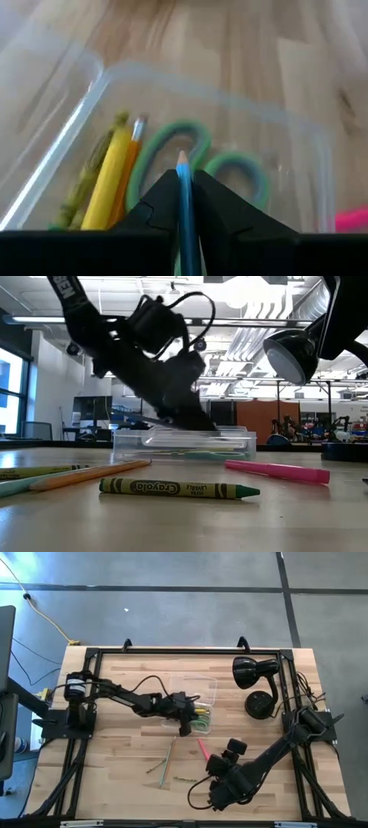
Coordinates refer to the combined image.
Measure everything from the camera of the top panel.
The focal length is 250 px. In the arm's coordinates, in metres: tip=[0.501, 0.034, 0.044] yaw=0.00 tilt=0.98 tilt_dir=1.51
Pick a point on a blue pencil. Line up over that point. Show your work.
Blue pencil: pixel (182, 173)
Going straight down, the gripper lands at: (177, 213)
Gap right in the image ≈ -0.004 m
Gap up in the image ≈ 0.000 m
Image right, in the arm's axes = (cos(yaw), sin(yaw)) = (cos(0.00), sin(0.00)) = (1.000, 0.000)
Image up, in the arm's axes = (-sin(yaw), cos(yaw)) = (0.000, 1.000)
Move = gap right × image right + gap up × image up = -0.004 × (1.000, 0.000) + 0.000 × (0.000, 1.000) = (-0.004, 0.000) m
New position = tip + move = (0.501, 0.034) + (-0.004, 0.000) = (0.497, 0.034) m
Distance to move = √((-0.004)² + 0.000²) = 0.004 m
Lined up already (within 0.02 m)? 0.004 < 0.02, so yes
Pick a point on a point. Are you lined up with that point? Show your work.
Point: pixel (186, 203)
Going straight down, the gripper lands at: (177, 213)
Gap right in the image ≈ -0.004 m
Gap up in the image ≈ -0.015 m (measured in the arm's xy plane; from this camera angle, the point appears above the landing spot)
Image right, in the arm's axes = (cos(yaw), sin(yaw)) = (cos(0.00), sin(0.00)) = (1.000, 0.000)
Image up, in the arm's axes = (-sin(yaw), cos(yaw)) = (0.000, 1.000)
Move = gap right × image right + gap up × image up = -0.004 × (1.000, 0.000) + (-0.015) × (0.000, 1.000) = (-0.004, -0.015) m
New position = tip + move = (0.501, 0.034) + (-0.004, -0.015) = (0.497, 0.019) m
Distance to move = √((-0.004)² + (-0.015)²) = 0.016 m
Lined up (within 0.02 m)? 0.016 < 0.02, so yes
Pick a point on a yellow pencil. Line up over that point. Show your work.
Yellow pencil: pixel (106, 191)
Going straight down, the gripper lands at: (177, 213)
Gap right in the image ≈ -0.038 m
Gap up in the image ≈ 0.004 m
Image right, in the arm's axes = (cos(yaw), sin(yaw)) = (cos(0.00), sin(0.00)) = (1.000, 0.000)
Image up, in the arm's axes = (-sin(yaw), cos(yaw)) = (0.000, 1.000)
Move = gap right × image right + gap up × image up = -0.038 × (1.000, 0.000) + 0.004 × (0.000, 1.000) = (-0.038, 0.004) m
New position = tip + move = (0.501, 0.034) + (-0.038, 0.004) = (0.463, 0.038) m
Distance to move = √((-0.038)² + 0.004²) = 0.038 m
Lined up already (within 0.02 m)? 0.038 ≥ 0.02, so no
